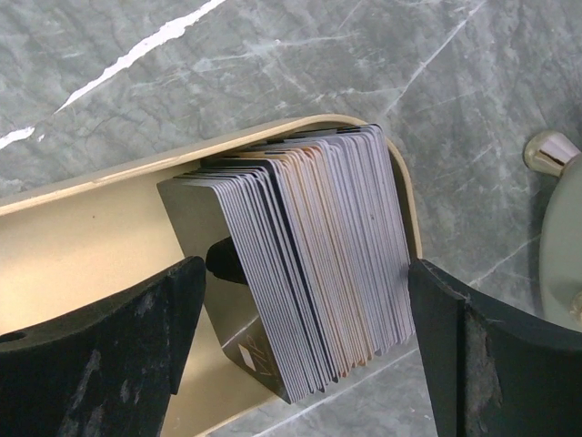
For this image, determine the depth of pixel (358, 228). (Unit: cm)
Estimated at 13.8cm.

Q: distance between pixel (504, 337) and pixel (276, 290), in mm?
About 77mm apart.

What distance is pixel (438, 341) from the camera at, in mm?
Close to 107mm.

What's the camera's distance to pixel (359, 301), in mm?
Estimated at 145mm.

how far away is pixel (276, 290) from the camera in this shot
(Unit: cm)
That's 13.2cm.

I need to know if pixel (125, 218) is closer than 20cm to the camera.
Yes

